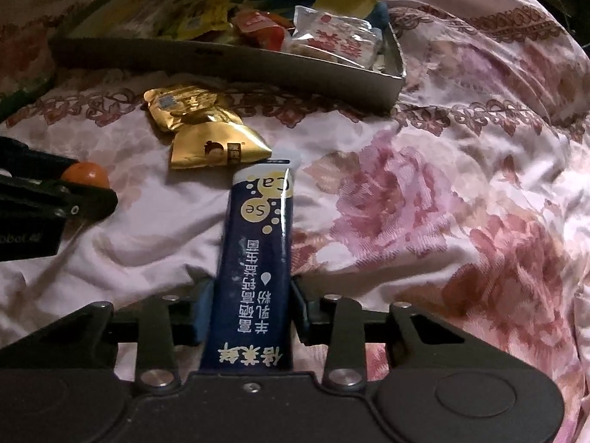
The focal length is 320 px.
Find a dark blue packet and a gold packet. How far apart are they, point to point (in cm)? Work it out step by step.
Dark blue packet: at (249, 335), depth ≈ 11.7 cm
Gold packet: at (216, 143), depth ≈ 20.4 cm
Offset in the image plane ≈ 9.3 cm
Depth offset = 20.4 - 11.7 = 8.7 cm
Straight-line distance = √(offset in the image plane² + depth offset²) = √(9.3² + 8.7²) = 12.7 cm
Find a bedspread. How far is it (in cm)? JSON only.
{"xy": [454, 205], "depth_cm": 19.2}
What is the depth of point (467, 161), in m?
0.24
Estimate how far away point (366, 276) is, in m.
0.16
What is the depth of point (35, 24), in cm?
32.3
